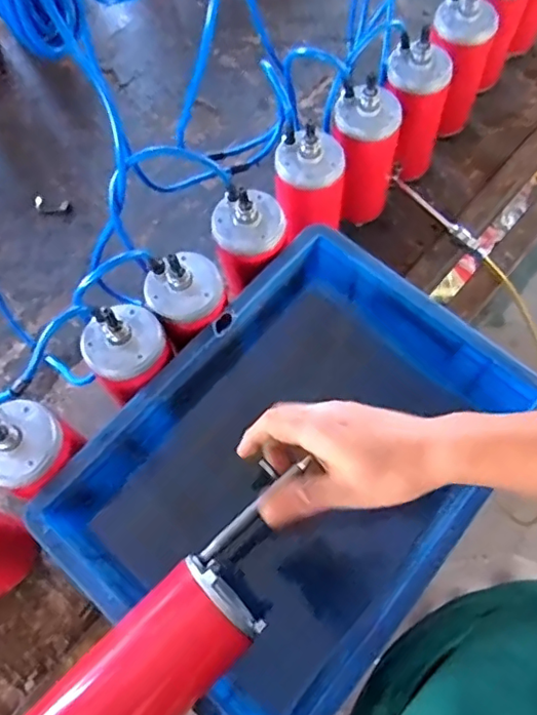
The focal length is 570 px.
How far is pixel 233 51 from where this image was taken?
2.876 ft

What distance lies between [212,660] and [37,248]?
529 millimetres

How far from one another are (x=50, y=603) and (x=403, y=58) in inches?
27.64

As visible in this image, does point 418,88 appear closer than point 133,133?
Yes

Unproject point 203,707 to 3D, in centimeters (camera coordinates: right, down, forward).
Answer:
(-4.8, 26.5, 44.3)

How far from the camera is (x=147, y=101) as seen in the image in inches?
32.61

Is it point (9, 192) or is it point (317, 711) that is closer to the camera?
point (317, 711)

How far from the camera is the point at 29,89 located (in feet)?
2.870

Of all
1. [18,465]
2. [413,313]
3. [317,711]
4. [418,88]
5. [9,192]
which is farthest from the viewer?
[9,192]

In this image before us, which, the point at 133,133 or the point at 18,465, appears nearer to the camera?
the point at 18,465

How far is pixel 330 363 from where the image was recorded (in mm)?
652

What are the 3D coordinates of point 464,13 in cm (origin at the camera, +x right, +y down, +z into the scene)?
(23.2, -40.6, 65.2)

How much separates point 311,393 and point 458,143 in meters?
0.431

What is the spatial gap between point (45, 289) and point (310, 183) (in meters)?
0.369

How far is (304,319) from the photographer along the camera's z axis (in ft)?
2.093

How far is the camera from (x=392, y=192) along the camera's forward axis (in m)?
0.754

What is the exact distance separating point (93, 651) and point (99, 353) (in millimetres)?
241

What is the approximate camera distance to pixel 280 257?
0.599 meters

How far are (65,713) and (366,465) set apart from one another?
270 millimetres

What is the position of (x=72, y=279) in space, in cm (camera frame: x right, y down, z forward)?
(-25.2, -10.1, 74.7)

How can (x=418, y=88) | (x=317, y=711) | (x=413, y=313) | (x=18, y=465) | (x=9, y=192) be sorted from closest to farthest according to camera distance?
(x=317, y=711), (x=18, y=465), (x=413, y=313), (x=418, y=88), (x=9, y=192)

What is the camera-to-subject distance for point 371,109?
614mm

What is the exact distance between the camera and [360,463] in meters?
0.411
